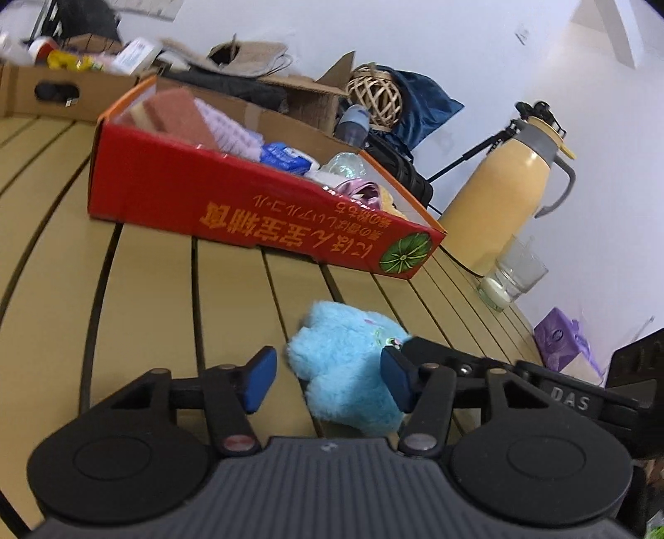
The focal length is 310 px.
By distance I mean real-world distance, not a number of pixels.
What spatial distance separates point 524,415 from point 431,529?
0.04 metres

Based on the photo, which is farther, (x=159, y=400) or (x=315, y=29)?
(x=315, y=29)

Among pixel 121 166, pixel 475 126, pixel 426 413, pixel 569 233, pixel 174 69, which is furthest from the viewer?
pixel 569 233

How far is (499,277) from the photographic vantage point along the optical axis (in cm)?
43.8

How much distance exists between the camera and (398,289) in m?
0.32

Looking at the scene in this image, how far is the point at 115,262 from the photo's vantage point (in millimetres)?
156

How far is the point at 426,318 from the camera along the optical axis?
0.30 meters

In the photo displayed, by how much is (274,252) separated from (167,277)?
10.2 centimetres

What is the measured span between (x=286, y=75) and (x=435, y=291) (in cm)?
72.1

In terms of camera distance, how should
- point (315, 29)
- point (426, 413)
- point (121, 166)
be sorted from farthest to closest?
point (315, 29), point (121, 166), point (426, 413)

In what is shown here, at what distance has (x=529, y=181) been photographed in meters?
0.43

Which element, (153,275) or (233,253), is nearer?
(153,275)

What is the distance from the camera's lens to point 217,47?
54.1 centimetres

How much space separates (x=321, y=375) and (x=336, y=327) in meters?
0.03

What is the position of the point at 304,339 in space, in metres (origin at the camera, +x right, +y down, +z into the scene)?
(-0.015, 0.035, 0.170)

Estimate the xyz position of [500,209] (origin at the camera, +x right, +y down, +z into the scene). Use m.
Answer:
(0.285, -0.113, 0.456)

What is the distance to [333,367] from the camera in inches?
6.38

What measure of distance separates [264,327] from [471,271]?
442 mm

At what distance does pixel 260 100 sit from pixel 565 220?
1887 mm

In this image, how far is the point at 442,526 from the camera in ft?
0.12

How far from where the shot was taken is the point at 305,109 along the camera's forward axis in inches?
21.86

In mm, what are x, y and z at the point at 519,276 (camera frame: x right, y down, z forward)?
(294, 0, 418)
